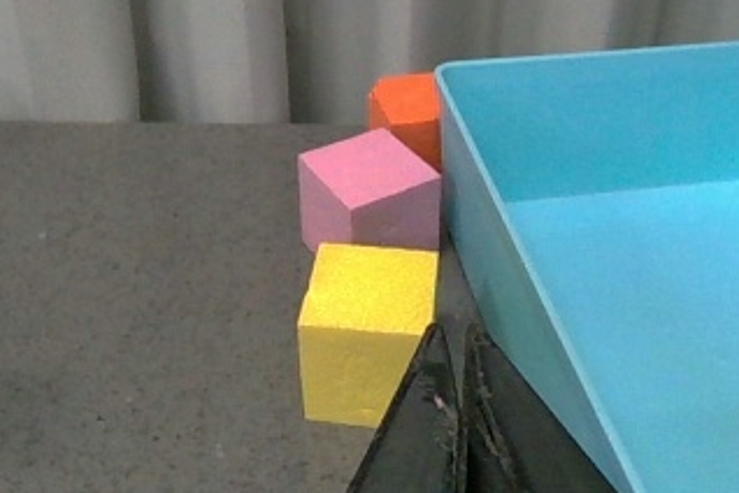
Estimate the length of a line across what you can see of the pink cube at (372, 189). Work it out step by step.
Physical size ≈ 7.8 cm
Endpoints: (300, 189), (440, 189)
Apparent size = 440 - 300 = 140 px
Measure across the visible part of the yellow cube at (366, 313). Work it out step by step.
Physical size ≈ 8.3 cm
Endpoints: (358, 427), (372, 248)
Apparent size = √((372 - 358)² + (427 - 248)²) = 180 px
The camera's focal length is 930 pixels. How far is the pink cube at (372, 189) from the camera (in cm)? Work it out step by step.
Depth = focal length · physical size / apparent size = 930 · 7.8 / 140 = 51.8 cm
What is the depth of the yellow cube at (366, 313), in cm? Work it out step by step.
Depth = focal length · physical size / apparent size = 930 · 8.3 / 180 = 42.9 cm
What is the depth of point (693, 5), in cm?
69.3
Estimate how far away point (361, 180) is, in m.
0.502
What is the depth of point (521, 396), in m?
0.086
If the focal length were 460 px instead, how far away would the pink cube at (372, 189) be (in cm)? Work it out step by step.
Depth = focal length · physical size / apparent size = 460 · 7.8 / 140 = 25.6 cm
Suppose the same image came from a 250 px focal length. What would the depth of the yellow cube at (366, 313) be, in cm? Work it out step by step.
Depth = focal length · physical size / apparent size = 250 · 8.3 / 180 = 11.5 cm
